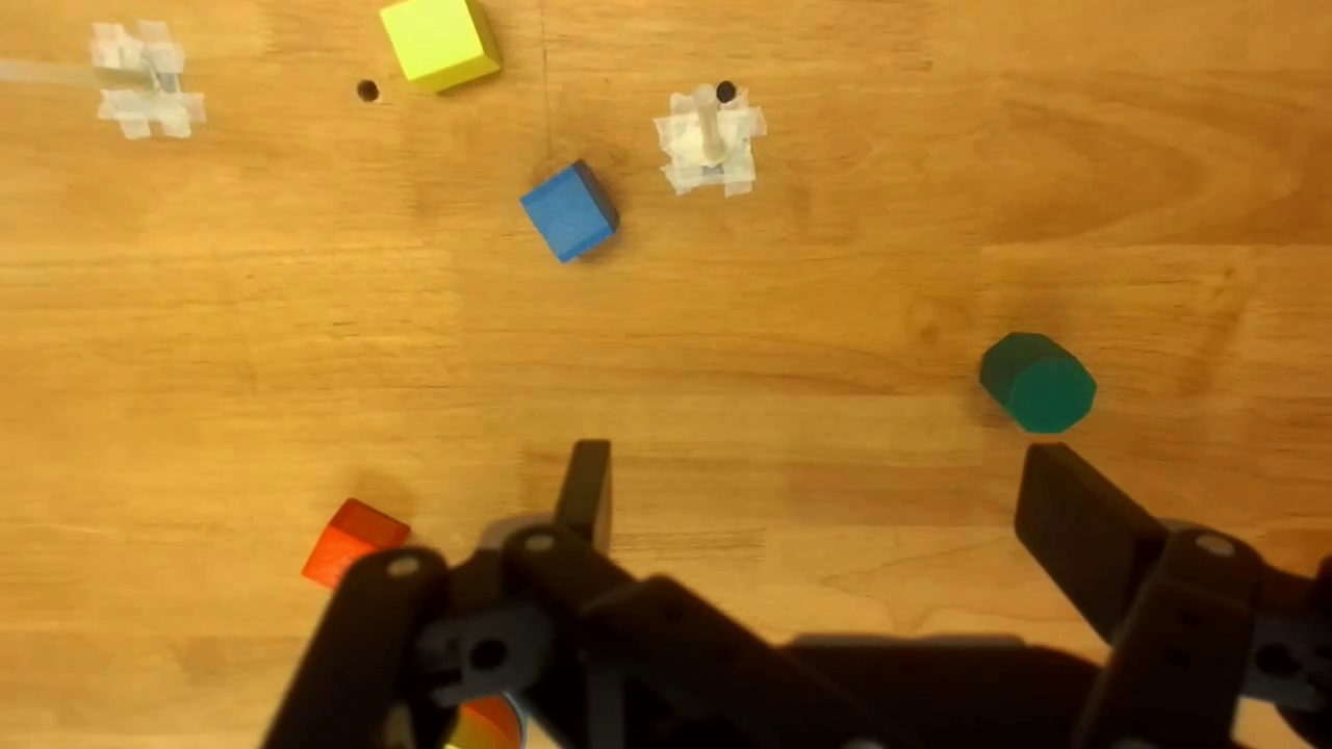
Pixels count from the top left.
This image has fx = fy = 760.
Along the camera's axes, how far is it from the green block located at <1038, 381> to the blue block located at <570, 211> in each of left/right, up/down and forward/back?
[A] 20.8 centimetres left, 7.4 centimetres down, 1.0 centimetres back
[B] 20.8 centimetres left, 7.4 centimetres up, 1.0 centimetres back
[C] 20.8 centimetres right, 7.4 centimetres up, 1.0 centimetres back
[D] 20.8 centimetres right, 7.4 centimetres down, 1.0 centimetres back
[B]

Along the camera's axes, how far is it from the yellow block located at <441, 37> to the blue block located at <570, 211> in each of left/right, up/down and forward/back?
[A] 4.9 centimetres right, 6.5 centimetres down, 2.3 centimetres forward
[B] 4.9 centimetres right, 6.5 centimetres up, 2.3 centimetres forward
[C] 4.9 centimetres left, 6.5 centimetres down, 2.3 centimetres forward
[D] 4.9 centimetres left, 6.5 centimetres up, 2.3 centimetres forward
[A]

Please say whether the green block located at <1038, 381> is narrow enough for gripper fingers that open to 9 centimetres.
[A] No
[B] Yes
[B]

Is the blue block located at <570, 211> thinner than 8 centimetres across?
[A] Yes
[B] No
[A]

